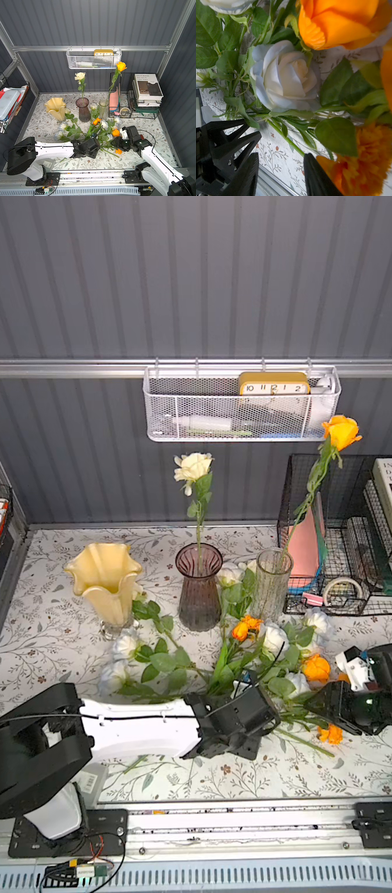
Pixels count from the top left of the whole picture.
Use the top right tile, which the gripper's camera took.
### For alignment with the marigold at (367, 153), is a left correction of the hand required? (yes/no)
No

